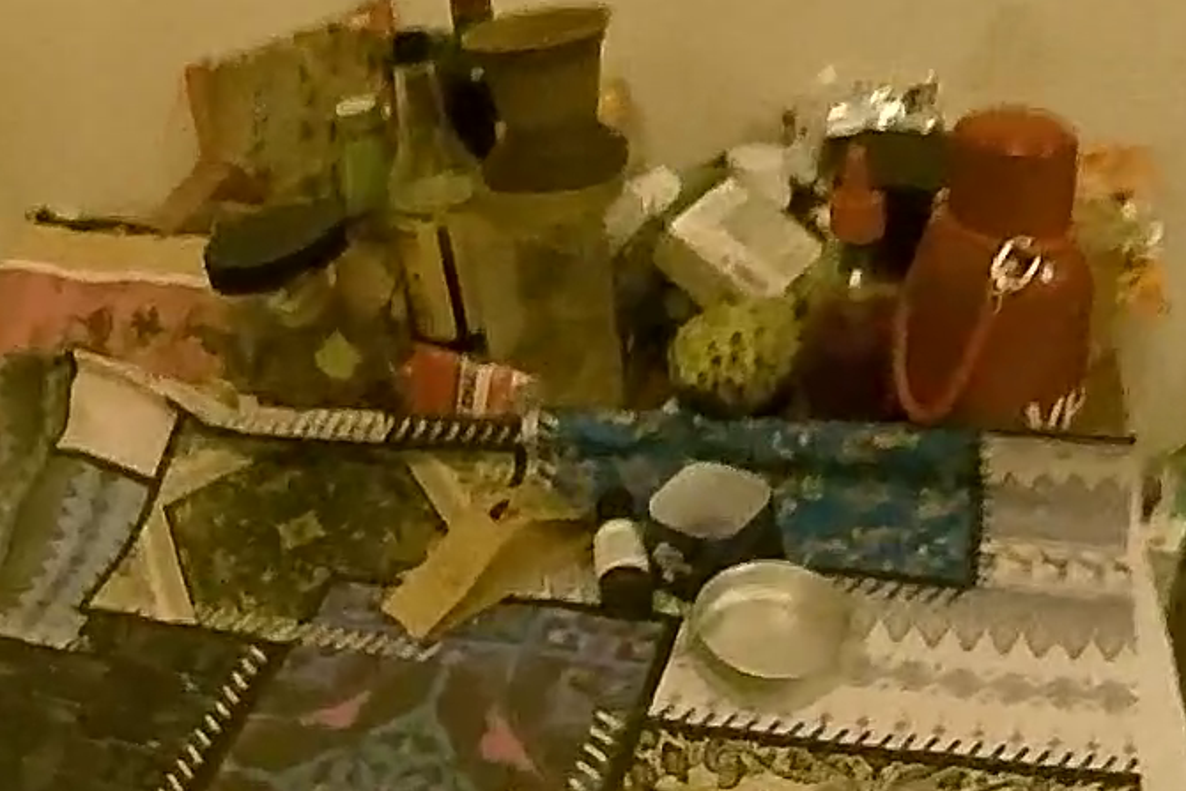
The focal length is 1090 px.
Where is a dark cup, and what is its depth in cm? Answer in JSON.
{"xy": [708, 514], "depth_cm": 52.1}
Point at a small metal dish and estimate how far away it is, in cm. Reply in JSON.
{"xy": [767, 618], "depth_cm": 50.4}
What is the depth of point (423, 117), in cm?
63.8
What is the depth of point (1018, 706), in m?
0.45
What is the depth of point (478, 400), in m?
0.60
